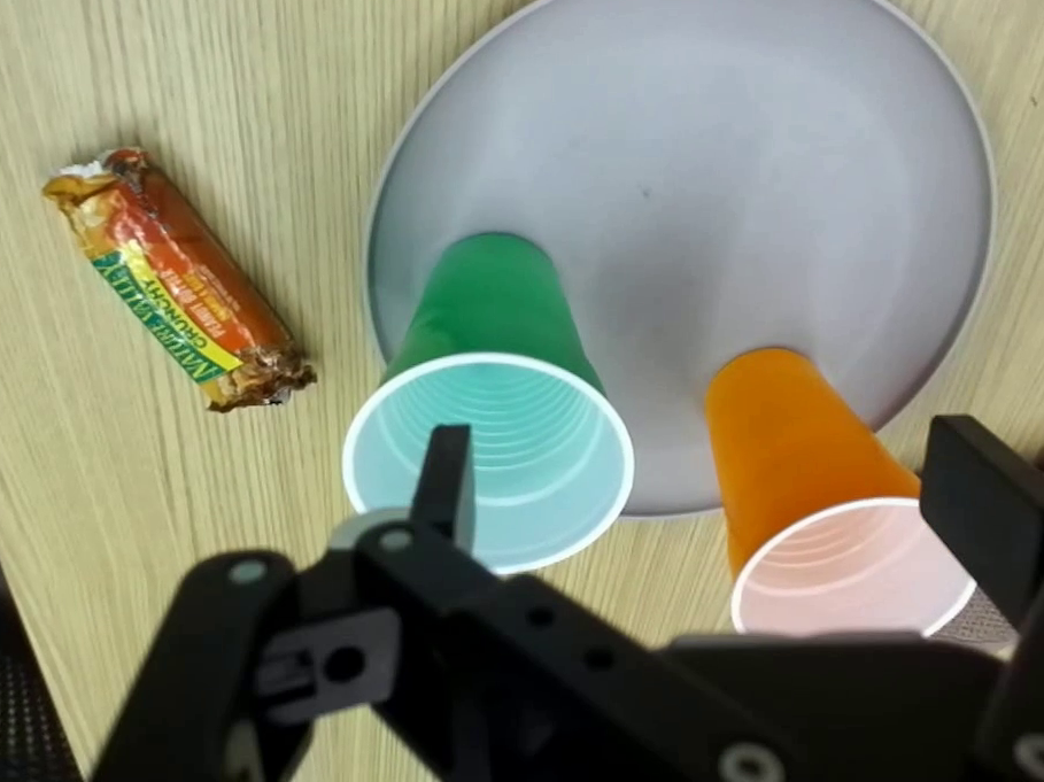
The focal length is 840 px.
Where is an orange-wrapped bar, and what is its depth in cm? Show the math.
Position in the image: (178, 289)
Opposite edges: (86, 164), (274, 403)
Span in the image = √((274 − 86)² + (403 − 164)²) = 304 px
Actual span ≈ 11.7 cm
Depth = focal length × actual span ÷ span in the image = 840 × 11.7 ÷ 304 = 32.3 cm
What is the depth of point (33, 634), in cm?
48.3
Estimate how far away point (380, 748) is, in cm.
56.1
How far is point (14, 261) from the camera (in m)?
0.354
